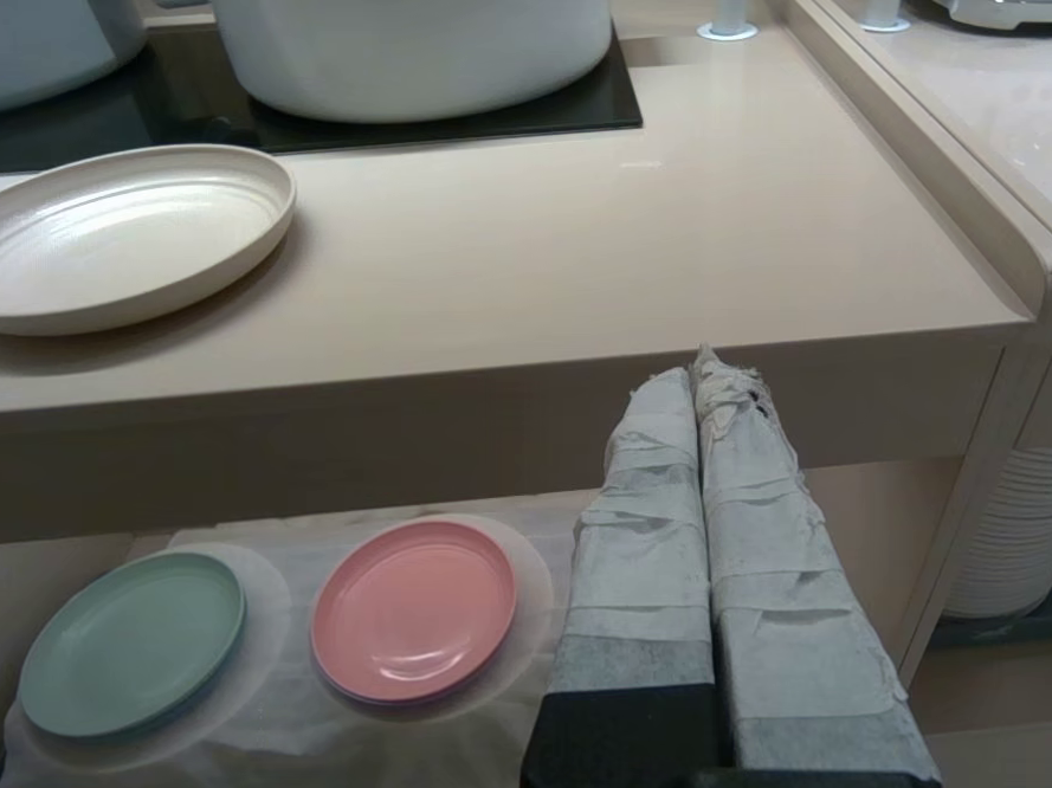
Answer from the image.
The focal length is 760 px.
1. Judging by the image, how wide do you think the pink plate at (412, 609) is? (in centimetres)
19.2 centimetres
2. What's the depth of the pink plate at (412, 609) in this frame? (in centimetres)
73.0 centimetres
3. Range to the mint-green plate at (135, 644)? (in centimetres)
72.1 centimetres
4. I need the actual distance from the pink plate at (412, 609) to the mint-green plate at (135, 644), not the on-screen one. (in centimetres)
26.7 centimetres
